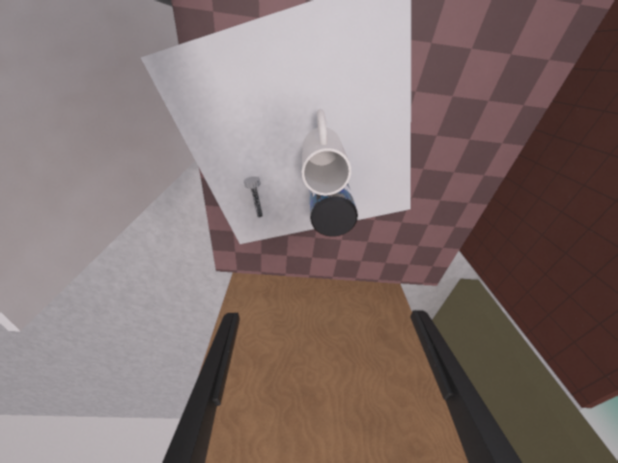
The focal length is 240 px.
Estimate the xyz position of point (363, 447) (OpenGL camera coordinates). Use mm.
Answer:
(109, -431, -485)

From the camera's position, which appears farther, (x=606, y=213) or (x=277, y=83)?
(x=606, y=213)

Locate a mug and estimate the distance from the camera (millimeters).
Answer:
(326, 163), 430 millimeters

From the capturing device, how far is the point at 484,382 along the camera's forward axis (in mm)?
1606

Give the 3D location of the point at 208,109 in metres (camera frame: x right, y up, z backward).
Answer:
(-0.158, 0.191, -0.380)

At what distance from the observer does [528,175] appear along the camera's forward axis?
574 millimetres

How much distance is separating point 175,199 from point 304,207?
1272mm

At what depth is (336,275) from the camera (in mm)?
604

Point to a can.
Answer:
(333, 212)

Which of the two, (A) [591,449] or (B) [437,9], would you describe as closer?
(B) [437,9]

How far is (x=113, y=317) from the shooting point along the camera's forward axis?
2156 mm

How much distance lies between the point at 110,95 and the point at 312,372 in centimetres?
84.6

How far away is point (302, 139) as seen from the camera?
1.340 feet

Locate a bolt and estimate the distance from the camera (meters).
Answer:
(253, 184), 0.427 meters

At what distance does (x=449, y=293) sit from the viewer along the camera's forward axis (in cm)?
202.0

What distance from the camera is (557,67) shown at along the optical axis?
354mm

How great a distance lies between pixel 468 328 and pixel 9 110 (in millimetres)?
2339

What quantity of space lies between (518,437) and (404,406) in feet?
4.764

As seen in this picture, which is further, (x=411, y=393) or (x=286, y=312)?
(x=286, y=312)

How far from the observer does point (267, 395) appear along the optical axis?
0.539m
